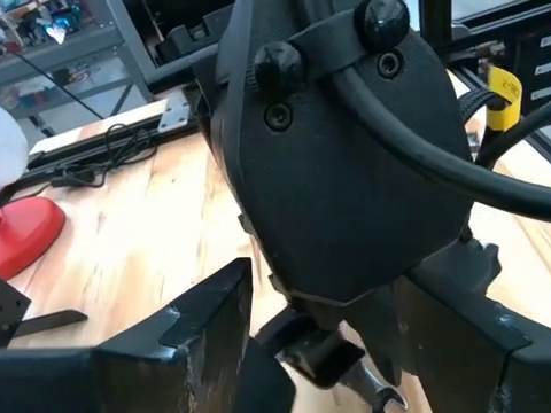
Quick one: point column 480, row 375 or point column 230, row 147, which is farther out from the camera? point column 230, row 147
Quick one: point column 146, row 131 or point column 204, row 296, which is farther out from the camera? point column 146, row 131
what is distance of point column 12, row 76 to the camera 2.102 m
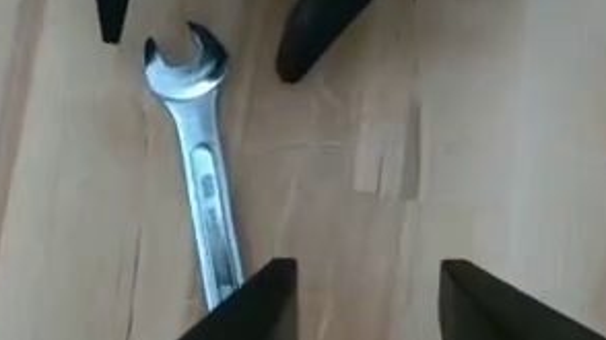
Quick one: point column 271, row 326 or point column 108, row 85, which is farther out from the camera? point column 108, row 85
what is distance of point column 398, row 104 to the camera 0.182 m
